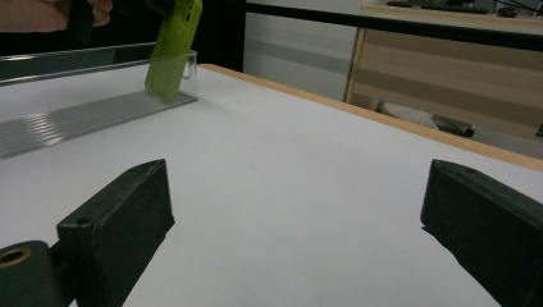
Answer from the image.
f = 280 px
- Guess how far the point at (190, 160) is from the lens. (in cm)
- 29 cm
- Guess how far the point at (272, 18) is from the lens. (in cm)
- 161 cm
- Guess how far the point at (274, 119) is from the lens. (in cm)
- 40 cm
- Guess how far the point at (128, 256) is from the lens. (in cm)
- 7 cm
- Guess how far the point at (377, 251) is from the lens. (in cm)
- 20 cm
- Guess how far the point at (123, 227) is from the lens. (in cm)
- 6 cm
